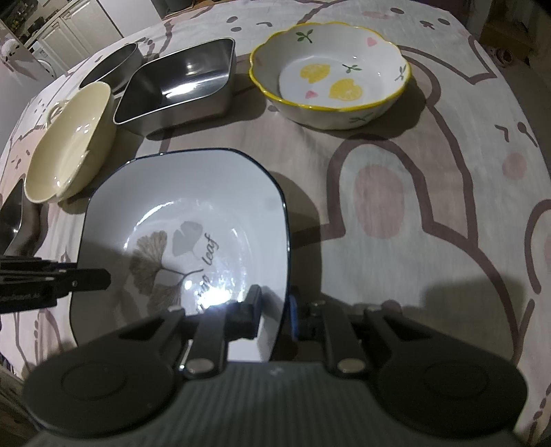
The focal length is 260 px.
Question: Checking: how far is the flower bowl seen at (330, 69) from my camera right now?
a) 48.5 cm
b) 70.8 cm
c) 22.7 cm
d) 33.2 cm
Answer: c) 22.7 cm

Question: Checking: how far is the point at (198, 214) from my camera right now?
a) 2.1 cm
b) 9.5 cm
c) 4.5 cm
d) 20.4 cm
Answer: d) 20.4 cm

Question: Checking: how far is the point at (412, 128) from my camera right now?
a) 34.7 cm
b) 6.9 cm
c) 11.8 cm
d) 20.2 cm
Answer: d) 20.2 cm

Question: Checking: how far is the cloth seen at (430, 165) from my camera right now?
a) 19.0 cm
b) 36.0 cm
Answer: a) 19.0 cm

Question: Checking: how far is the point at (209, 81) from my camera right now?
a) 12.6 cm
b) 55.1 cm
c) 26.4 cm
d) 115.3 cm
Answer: c) 26.4 cm

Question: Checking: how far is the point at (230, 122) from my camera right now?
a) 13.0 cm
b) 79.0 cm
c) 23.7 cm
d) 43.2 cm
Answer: c) 23.7 cm

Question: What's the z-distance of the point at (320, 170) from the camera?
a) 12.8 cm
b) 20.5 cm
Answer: b) 20.5 cm

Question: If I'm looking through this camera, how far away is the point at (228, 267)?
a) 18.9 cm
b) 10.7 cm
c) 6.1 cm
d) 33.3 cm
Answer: a) 18.9 cm

